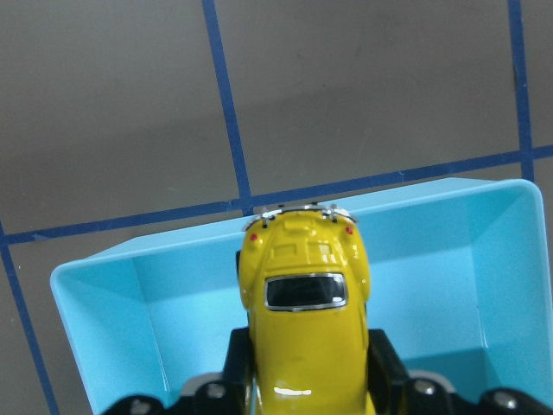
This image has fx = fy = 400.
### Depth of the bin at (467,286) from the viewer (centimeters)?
35.2

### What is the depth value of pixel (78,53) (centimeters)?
34.4

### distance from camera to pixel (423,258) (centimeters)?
35.0

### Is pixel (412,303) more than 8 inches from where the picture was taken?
Yep.

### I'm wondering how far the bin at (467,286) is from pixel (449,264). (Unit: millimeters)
26

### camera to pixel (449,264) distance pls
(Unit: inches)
13.8

